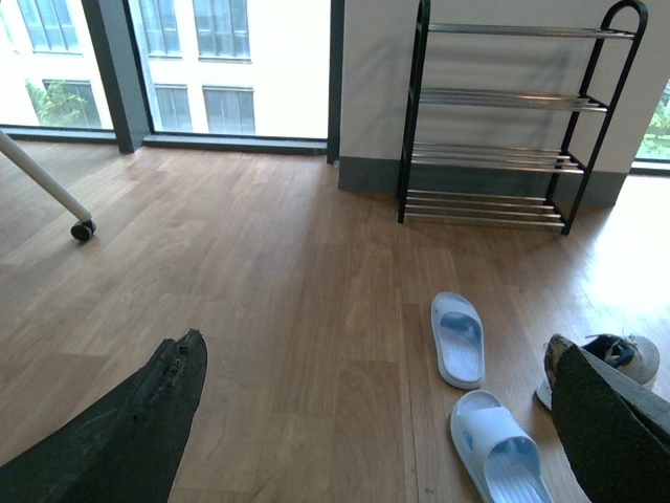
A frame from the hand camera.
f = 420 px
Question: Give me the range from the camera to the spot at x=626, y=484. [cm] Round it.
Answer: 7 cm

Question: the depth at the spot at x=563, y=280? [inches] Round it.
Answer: 39 in

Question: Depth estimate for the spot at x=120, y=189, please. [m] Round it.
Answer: 1.44 m

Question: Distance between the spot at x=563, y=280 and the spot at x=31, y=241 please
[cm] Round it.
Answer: 140 cm

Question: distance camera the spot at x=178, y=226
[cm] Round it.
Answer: 121 cm

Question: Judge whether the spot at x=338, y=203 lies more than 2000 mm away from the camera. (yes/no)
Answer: No

